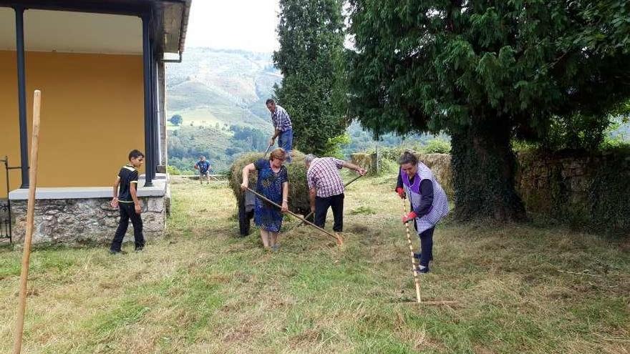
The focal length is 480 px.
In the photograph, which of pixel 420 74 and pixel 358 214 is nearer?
pixel 420 74

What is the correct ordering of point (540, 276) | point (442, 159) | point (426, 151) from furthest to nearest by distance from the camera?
point (426, 151)
point (442, 159)
point (540, 276)

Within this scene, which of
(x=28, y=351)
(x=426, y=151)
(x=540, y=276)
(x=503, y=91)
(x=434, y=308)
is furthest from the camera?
(x=426, y=151)

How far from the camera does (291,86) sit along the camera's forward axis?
18.4 meters

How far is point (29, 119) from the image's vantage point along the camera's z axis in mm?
8961

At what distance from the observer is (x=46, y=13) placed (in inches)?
282

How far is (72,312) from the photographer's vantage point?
4.16 meters

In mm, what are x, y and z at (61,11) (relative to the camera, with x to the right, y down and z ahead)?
(-3725, -2427, 6996)

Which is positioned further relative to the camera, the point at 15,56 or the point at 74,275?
the point at 15,56

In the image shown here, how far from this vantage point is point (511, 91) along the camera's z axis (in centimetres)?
614

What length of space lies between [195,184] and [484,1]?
15601 mm

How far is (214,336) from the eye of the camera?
146 inches

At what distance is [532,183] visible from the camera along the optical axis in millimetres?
9203

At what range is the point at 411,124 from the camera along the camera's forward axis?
26.2ft

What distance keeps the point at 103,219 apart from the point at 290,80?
1272 centimetres

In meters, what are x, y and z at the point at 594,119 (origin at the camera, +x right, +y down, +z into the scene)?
(4.76, -0.99, 8.12)

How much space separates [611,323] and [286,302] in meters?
2.73

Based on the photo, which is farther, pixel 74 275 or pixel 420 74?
pixel 420 74

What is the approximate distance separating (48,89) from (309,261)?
6.68 metres

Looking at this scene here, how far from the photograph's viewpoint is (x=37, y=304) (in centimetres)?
438

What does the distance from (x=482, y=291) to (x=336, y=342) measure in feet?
6.08

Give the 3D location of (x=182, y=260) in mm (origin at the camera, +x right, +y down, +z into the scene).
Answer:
(-1640, 1040, 5918)

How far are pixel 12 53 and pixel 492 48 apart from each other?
28.1 ft
